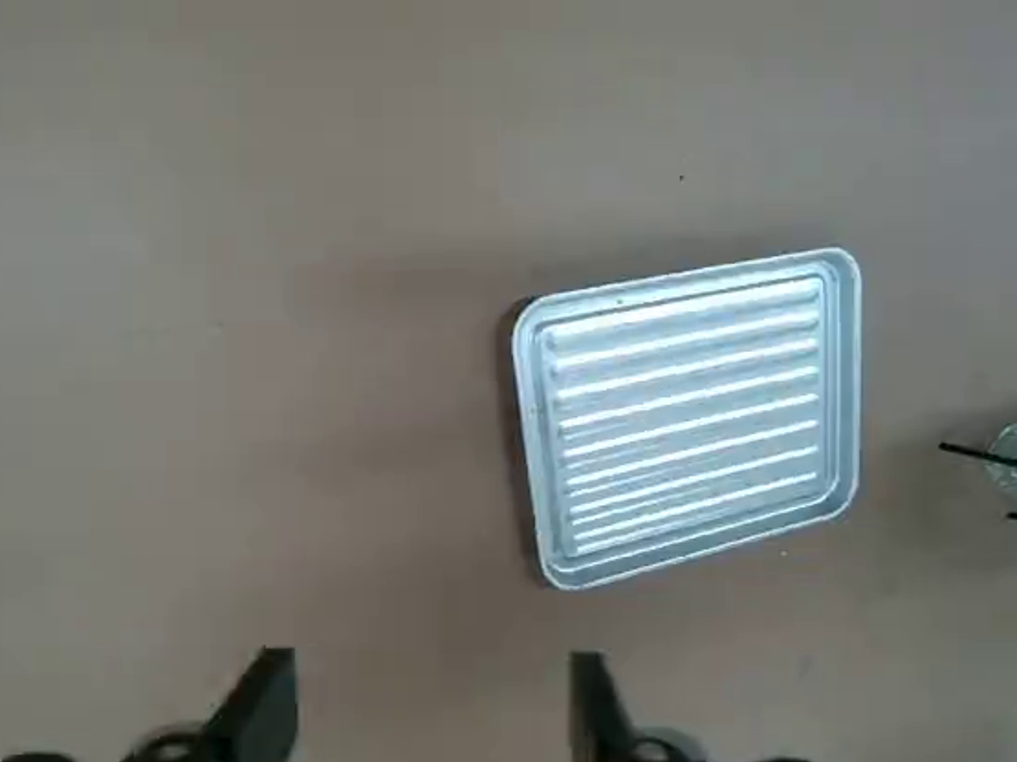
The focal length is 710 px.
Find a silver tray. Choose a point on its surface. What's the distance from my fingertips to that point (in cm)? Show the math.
Where the fingertips would meet: pixel (436, 680), depth ≈ 15.6 cm
Silver tray: pixel (693, 398), depth ≈ 48.5 cm
Ahead = object depth − fingertip depth = 48.5 − 15.6 = 32.9 cm
Right of the fingertips ≈ 15.8 cm
Down from the fingertips ≈ -8.6 cm
Straight-line distance = √(ahead² + right² + down²) = √(32.9² + 15.8² + (-8.6)²) = 37.5 cm
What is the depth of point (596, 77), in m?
0.417
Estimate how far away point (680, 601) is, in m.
0.527
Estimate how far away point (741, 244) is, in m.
0.470
